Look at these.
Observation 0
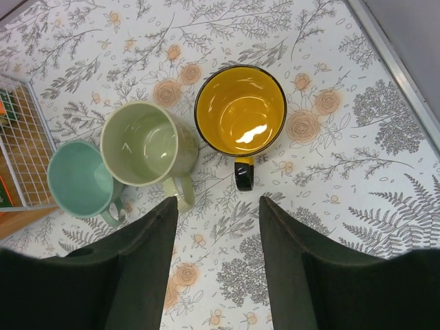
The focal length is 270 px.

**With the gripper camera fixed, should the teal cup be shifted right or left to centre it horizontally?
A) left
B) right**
B

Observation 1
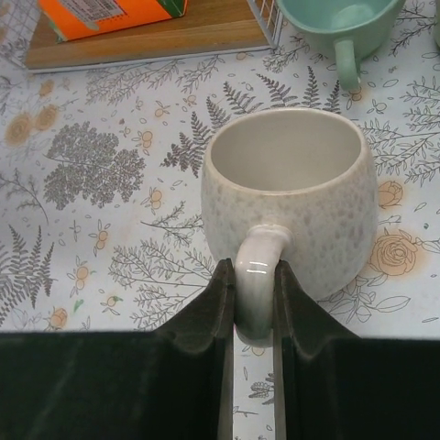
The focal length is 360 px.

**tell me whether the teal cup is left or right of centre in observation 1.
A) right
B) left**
A

